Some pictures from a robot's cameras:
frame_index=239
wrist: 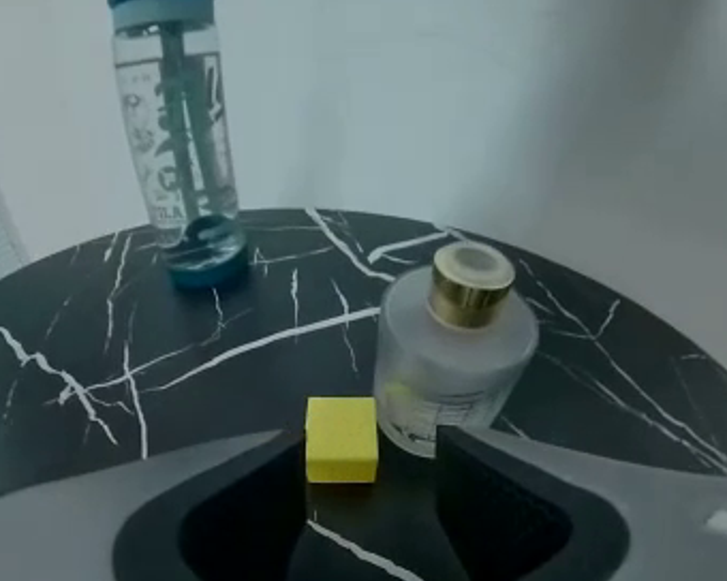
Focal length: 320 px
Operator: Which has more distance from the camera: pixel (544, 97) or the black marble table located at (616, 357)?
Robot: pixel (544, 97)
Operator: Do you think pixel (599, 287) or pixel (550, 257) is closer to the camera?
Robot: pixel (599, 287)
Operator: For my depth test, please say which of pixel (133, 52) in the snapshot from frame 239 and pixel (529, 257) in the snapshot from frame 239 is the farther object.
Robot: pixel (529, 257) in the snapshot from frame 239
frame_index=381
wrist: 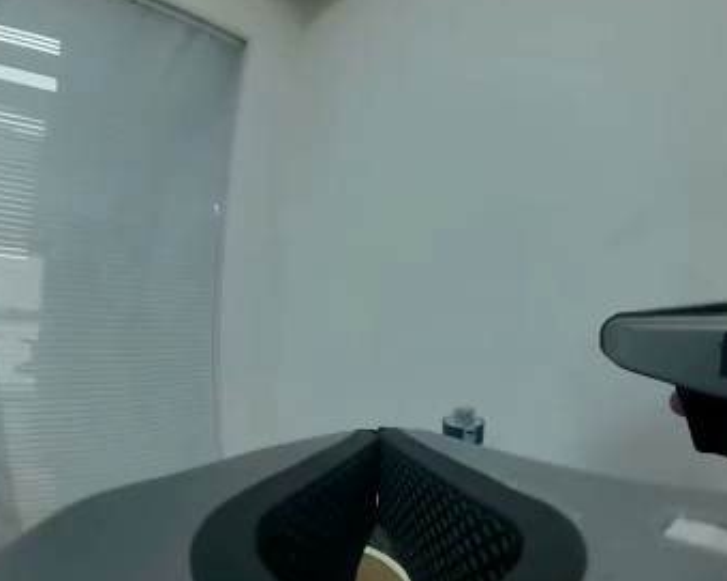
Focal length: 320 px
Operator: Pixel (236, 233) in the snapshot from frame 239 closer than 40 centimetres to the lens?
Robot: yes
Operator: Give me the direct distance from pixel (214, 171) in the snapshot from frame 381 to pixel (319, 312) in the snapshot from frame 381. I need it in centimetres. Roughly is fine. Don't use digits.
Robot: seventy-one centimetres
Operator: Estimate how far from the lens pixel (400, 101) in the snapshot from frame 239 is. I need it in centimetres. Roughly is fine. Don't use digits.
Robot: thirty-seven centimetres
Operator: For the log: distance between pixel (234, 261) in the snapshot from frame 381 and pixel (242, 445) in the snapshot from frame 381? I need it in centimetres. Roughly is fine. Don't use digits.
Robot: seventy-two centimetres
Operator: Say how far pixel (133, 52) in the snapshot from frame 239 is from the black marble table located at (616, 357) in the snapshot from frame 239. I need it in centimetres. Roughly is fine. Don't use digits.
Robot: thirty-eight centimetres
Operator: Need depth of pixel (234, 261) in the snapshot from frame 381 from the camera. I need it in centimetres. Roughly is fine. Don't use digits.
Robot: one hundred twenty centimetres
